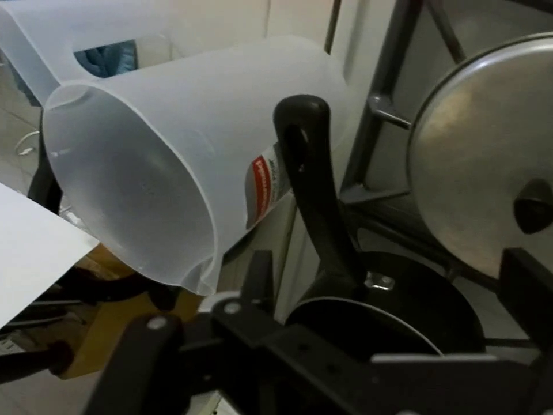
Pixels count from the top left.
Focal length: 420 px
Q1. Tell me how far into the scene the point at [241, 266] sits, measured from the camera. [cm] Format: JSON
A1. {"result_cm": 57.7}

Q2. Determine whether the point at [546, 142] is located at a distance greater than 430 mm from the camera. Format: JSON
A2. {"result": false}

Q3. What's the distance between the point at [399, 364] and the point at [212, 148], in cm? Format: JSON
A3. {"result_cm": 17.3}

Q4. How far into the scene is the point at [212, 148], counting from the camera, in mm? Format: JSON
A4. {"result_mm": 239}

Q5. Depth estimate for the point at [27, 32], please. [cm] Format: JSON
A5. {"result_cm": 27.2}

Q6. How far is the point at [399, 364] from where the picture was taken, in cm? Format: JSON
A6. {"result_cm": 9.2}

